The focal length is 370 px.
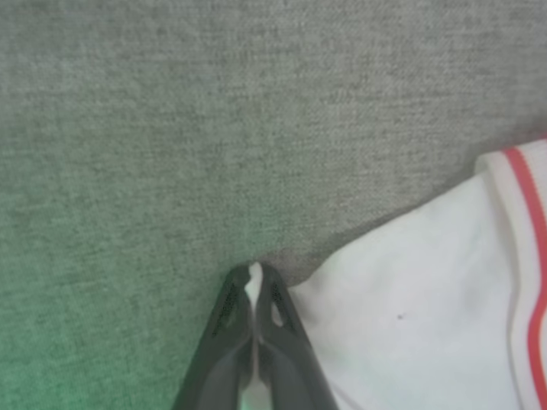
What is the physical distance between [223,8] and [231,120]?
0.073ft

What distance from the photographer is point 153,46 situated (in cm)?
7.7

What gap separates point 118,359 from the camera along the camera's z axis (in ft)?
0.26

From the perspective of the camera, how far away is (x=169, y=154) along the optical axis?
0.08m

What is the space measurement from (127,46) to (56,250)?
4.3cm

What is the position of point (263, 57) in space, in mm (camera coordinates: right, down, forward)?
(-2, -31, 82)

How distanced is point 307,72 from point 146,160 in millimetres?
40

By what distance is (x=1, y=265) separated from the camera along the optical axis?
0.07 m

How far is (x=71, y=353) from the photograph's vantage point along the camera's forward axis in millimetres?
76

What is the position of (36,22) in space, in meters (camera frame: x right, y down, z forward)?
(-0.045, -0.034, 0.071)

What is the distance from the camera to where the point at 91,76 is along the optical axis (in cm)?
7.4

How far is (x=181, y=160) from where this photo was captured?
0.261ft

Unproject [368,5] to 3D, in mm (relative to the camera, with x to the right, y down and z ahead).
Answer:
(21, -44, 88)

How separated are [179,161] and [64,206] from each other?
0.03 m

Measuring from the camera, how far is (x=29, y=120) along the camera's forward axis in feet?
0.23

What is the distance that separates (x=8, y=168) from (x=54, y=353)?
0.04 meters

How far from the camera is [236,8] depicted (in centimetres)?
8.0
